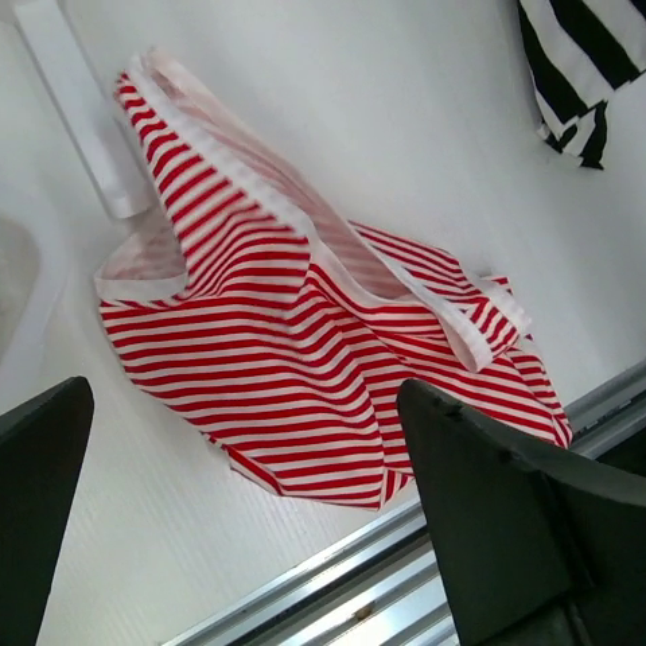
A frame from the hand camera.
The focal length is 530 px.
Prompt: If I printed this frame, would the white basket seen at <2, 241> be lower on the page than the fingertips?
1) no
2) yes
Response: 1

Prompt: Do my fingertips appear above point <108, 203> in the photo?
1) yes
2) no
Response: 2

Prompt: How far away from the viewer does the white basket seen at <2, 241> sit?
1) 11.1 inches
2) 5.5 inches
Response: 1

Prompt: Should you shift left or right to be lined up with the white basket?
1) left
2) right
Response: 1

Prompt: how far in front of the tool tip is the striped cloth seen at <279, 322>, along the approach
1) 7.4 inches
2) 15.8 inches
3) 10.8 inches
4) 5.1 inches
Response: 4

